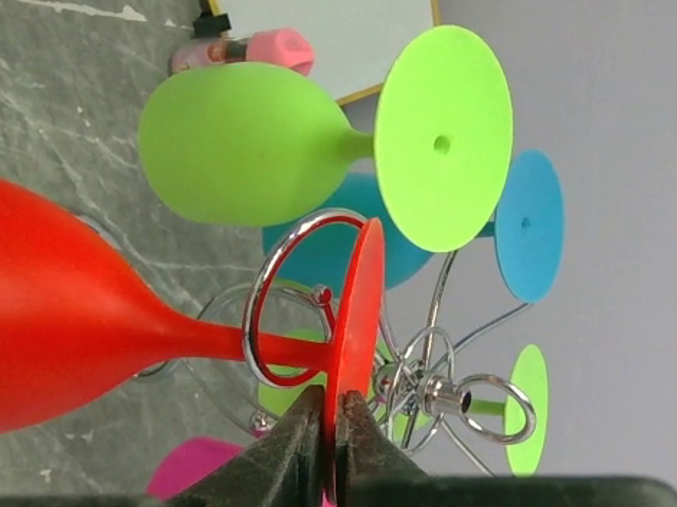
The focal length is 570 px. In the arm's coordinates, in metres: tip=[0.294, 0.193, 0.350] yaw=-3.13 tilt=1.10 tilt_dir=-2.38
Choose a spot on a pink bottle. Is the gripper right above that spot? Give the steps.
Pink bottle: at (284, 48)
Where the gripper would land: (343, 392)
Gap right in the image ≈ 0.221 m (measured in the arm's xy plane; from this camera angle, the point appears left of the landing spot)
Gap up in the image ≈ 0.155 m
Image right, in the arm's axes = (cos(yaw), sin(yaw)) = (cos(-3.13), sin(-3.13)) = (-1.000, -0.012)
Image up, in the arm's axes = (-sin(yaw), cos(yaw)) = (0.012, -1.000)
Move = gap right × image right + gap up × image up = 0.221 × (-1.000, -0.012) + 0.155 × (0.012, -1.000) = (-0.219, -0.158) m
Goal = tip + move = (0.294, 0.193) + (-0.219, -0.158) = (0.075, 0.035) m
Distance to move = √((-0.219)² + (-0.158)²) = 0.270 m
Lined up (within 0.02 m)? 0.270 ≥ 0.02, so no
